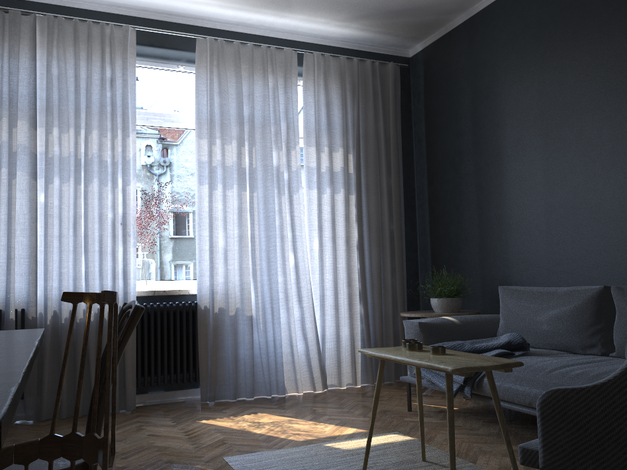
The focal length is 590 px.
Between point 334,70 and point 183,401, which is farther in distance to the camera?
point 334,70

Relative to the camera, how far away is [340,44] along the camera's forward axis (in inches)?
206

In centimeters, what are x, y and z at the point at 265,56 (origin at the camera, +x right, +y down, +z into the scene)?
(-38, -143, 471)

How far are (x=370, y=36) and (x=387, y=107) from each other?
0.64 meters

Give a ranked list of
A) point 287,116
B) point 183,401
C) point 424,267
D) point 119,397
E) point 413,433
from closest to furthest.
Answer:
point 413,433 < point 119,397 < point 183,401 < point 287,116 < point 424,267

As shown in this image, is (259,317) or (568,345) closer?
(568,345)

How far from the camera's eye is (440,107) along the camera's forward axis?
508 centimetres

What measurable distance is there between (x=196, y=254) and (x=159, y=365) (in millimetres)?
848

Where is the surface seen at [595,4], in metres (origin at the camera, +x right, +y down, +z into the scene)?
(1.73, -1.42, 3.59)

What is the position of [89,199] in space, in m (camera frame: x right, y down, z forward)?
(-1.56, -0.25, 4.11)

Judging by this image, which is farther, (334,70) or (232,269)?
(334,70)

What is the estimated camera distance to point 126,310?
1822 mm

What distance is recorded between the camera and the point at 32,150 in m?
4.01

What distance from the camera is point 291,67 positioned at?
482cm

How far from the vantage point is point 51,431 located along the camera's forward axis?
120cm

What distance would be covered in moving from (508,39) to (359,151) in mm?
1442

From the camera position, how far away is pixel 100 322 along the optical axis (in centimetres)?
116

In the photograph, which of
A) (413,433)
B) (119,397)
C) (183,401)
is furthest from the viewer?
(183,401)

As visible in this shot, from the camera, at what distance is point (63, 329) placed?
3.96 meters

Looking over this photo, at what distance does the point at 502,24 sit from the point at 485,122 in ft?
2.38

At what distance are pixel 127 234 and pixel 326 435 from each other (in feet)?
6.57

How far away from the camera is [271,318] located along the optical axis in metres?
4.57

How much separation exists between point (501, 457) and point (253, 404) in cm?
194
